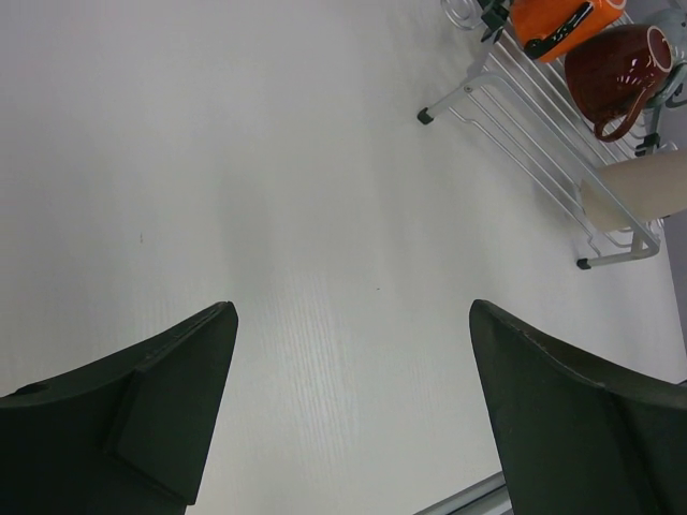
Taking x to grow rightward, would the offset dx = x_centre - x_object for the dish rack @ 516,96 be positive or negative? Negative
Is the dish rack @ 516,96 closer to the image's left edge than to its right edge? No
